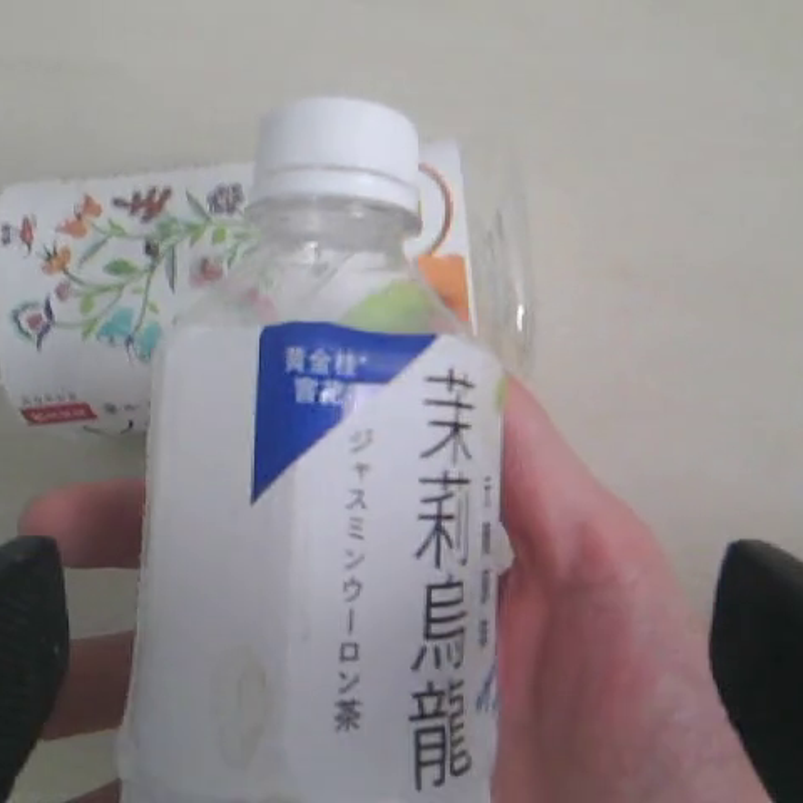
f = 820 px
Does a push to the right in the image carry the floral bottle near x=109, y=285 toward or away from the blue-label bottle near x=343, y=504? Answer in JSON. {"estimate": "toward"}
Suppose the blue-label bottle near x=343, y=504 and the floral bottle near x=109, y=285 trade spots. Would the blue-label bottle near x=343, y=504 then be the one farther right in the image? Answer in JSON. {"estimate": "no"}
